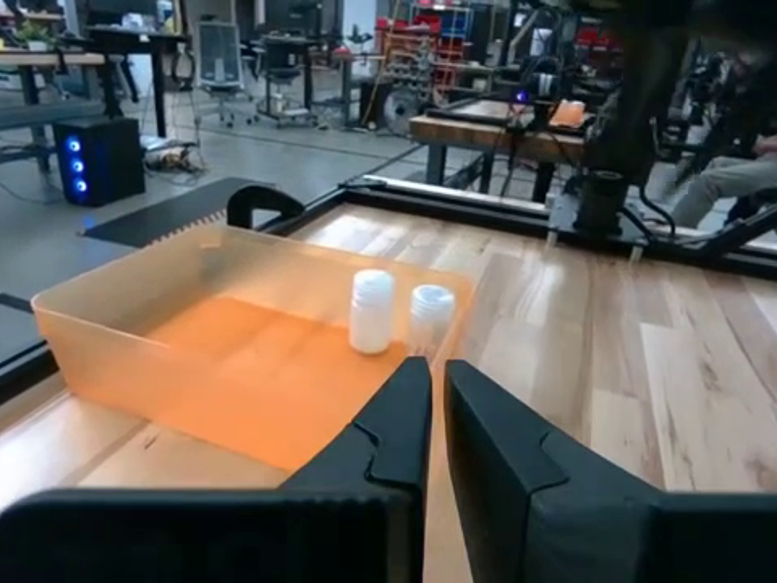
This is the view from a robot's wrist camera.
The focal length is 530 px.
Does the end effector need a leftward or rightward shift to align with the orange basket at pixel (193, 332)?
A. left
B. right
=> A
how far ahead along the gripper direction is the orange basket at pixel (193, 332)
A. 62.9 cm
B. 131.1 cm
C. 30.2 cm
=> C
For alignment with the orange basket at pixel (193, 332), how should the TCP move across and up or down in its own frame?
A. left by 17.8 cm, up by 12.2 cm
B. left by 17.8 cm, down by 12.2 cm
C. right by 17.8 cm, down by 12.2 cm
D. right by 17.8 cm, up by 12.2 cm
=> B
